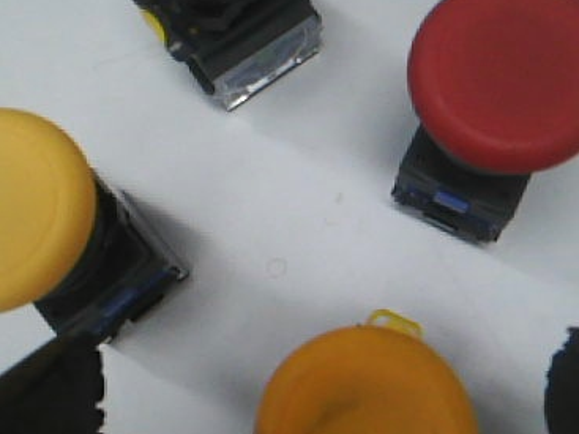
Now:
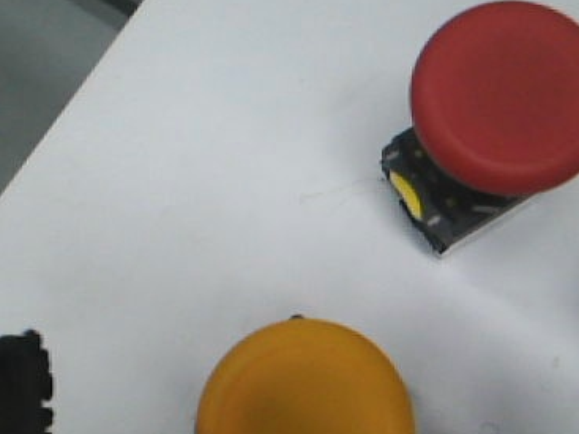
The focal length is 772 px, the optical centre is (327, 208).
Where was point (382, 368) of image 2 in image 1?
[65, 148]
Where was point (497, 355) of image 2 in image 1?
[285, 196]
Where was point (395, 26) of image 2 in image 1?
out of view
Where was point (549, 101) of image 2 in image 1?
out of view
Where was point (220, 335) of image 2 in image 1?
hidden
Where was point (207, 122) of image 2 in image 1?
[4, 1]
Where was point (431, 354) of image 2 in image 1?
[222, 200]
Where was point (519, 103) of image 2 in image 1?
out of view
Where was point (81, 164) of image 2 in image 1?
out of view
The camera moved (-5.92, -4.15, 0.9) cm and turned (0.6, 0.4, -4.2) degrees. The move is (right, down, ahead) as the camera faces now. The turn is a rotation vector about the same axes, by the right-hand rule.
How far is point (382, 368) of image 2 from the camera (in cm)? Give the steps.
In image 1: (65, 148)
Lens distortion: small
Corrected for the turn = (65, 148) rotated by (-0.6, -0.4, 4.2) degrees = (64, 137)
Parallax in x = 64 - 382 = -318 px
Pixels from centre = 64 - 327 = -263 px
Depth = (focal length · move right - pixels from centre · move ahead) / parallax = (772 · (-5.92) - (-263) · 0.9) / (-318) = (-4570.24 - (-236.7)) / (-318) = -4333.54 / (-318) = 13.6 cm
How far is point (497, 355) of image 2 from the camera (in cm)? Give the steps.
In image 1: (285, 196)
Lens distortion: small
Corrected for the turn = (285, 196) rotated by (-0.6, -0.4, 4.2) degrees = (280, 201)
Parallax in x = 280 - 497 = -217 px
Pixels from centre = 280 - 327 = -47 px
Depth = (focal length · move right - pixels from centre · move ahead) / parallax = (772 · (-5.92) - (-47) · 0.9) / (-217) = (-4570.24 - (-42.3)) / (-217) = -4527.94 / (-217) = 20.9 cm
